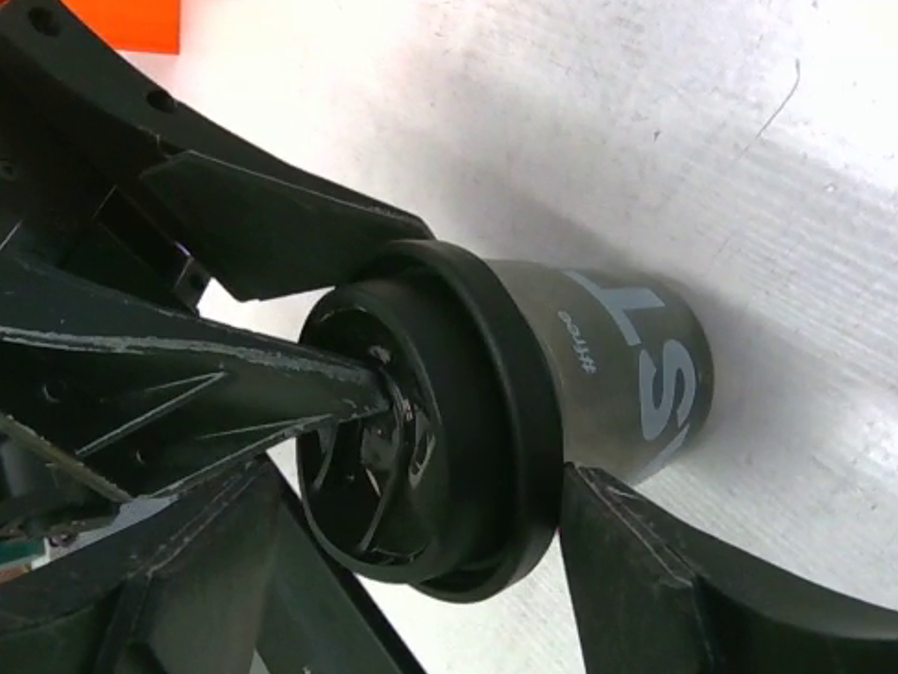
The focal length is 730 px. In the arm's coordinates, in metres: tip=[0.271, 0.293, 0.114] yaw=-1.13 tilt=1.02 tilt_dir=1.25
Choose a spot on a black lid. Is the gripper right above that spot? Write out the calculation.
Black lid: pixel (429, 495)
Spot straight below the gripper: (421, 442)
Offset right in the picture ≈ 0.004 m
Offset up in the picture ≈ -0.010 m
Picture right, in the arm's axes = (cos(yaw), sin(yaw)) = (cos(-1.13), sin(-1.13)) = (0.427, -0.904)
Picture up, in the arm's axes = (-sin(yaw), cos(yaw)) = (0.904, 0.427)
Move = offset right × picture right + offset up × picture up = 0.004 × (0.427, -0.904) + (-0.010) × (0.904, 0.427) = (-0.007, -0.008) m
Goal = tip + move = (0.271, 0.293) + (-0.007, -0.008) = (0.264, 0.285) m
Length of the move = √((-0.007)² + (-0.008)²) = 0.011 m
Lined up (within 0.02 m)? 0.011 < 0.02, so yes
